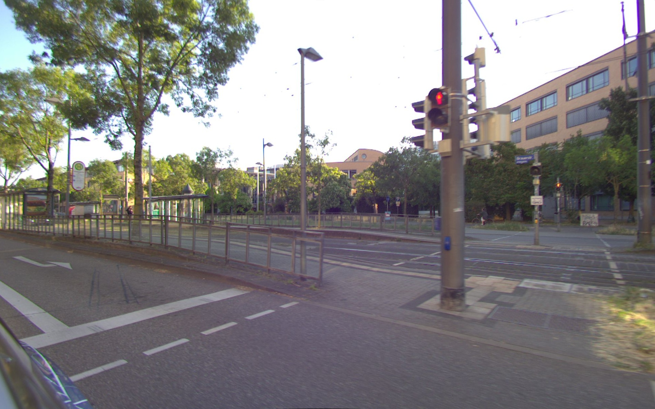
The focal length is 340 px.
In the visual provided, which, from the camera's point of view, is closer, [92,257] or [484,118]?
[484,118]

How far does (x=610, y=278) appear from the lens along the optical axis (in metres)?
6.61

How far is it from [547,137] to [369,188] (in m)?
26.3

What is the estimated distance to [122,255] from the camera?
1046cm

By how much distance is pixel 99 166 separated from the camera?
43.3 meters

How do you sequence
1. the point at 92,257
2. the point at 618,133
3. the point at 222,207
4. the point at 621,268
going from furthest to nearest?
the point at 222,207, the point at 618,133, the point at 92,257, the point at 621,268

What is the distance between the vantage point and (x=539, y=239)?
18.4m

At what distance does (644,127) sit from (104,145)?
65.5 feet

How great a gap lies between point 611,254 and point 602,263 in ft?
8.71

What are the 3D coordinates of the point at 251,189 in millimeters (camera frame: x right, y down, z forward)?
(-9642, -1844, 46614)

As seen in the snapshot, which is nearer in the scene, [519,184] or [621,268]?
[621,268]

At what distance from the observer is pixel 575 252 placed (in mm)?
11008

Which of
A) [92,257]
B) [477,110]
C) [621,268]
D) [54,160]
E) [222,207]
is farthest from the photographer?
[222,207]

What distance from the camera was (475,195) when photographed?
3545 centimetres

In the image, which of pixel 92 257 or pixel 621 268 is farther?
pixel 92 257

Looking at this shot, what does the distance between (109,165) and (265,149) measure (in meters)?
29.1

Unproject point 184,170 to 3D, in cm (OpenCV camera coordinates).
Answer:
(-2120, -493, 5222)

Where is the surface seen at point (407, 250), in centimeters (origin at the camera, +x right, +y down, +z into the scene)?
(307, 166, 1233)

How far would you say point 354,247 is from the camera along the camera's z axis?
13.3 metres

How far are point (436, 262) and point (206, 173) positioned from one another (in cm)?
2361

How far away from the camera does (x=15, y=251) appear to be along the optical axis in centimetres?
1411

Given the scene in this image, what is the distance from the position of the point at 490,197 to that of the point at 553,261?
1063 inches

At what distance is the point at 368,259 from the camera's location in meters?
10.0
